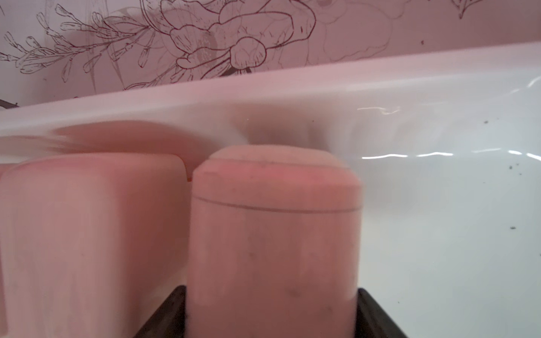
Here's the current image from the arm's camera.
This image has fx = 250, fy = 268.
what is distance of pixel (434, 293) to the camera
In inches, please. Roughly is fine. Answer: Looks like 5 inches.
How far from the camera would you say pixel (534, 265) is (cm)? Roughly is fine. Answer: The depth is 12 centimeters.
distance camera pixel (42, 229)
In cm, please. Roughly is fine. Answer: Looks like 8 centimeters.
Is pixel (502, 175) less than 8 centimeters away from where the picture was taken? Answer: No
